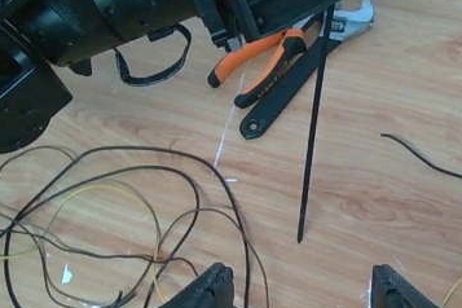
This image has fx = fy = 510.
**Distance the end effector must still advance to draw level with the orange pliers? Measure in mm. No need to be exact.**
Roughly 343 mm ahead of the tips.

